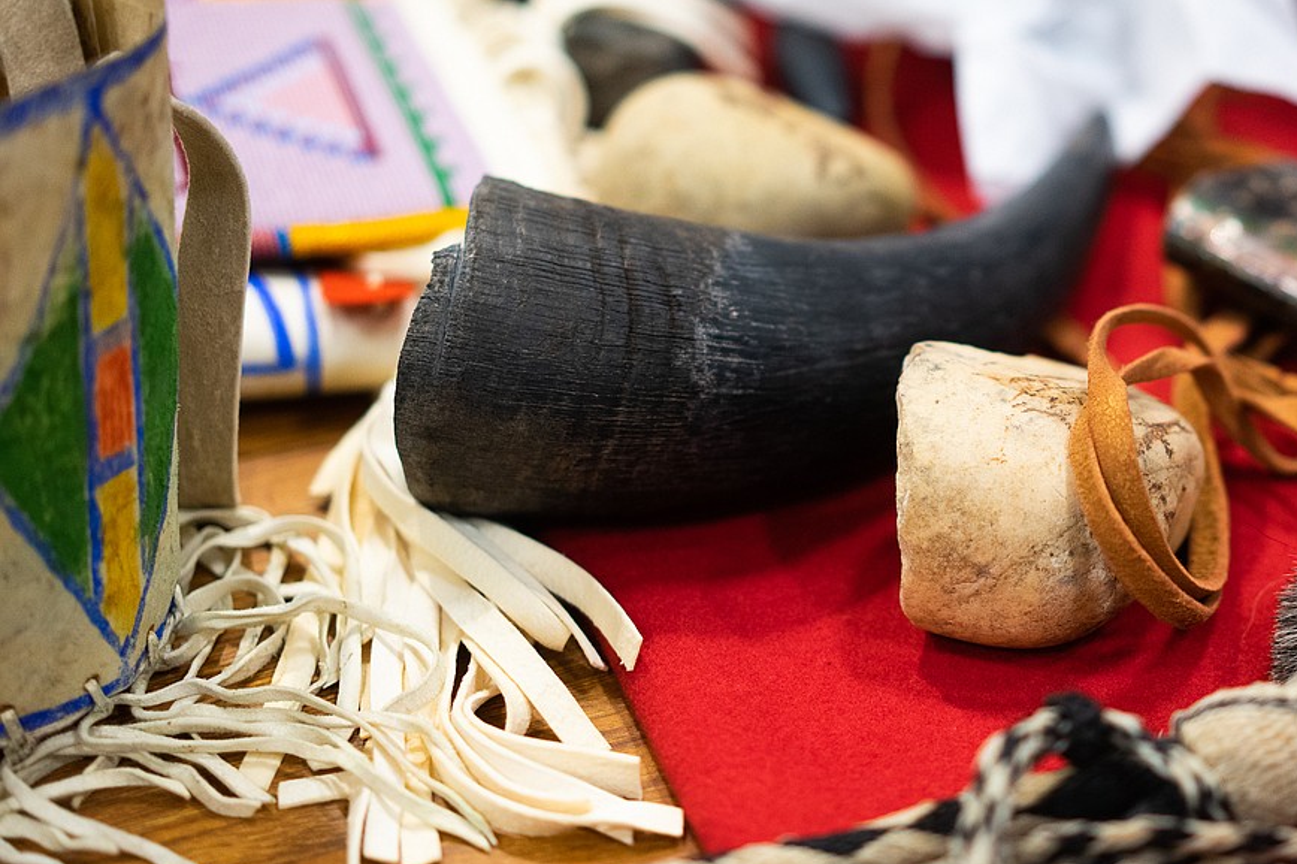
The cream colored stone at x=747, y=162 and the black and white braided rope at x=1154, y=863: which one is nearer to the camera?
black and white braided rope
I want to know how far the cream colored stone at x=747, y=162 is from the black and white braided rope at x=1154, y=863. Measure in centimetres. No need to be exact.
27
How far is the point at x=151, y=730 from me, looking through this camera, in centimetres? No need to be exact.
43
Does the camera see the point at x=1087, y=504 from a shorter distance than the point at x=1206, y=244? Answer yes or no.
Yes
How far off is the point at x=272, y=755 from whoever took this picture, in centimetres? No need to be exact.
43
Distance, the point at x=272, y=755 to the point at x=1206, y=244, in centimetres? No need to be exact.
29
How far apart are the point at x=1087, y=504 and the point at x=151, y=730 in real space, point to point, in centimetres? No need to be exact.
21
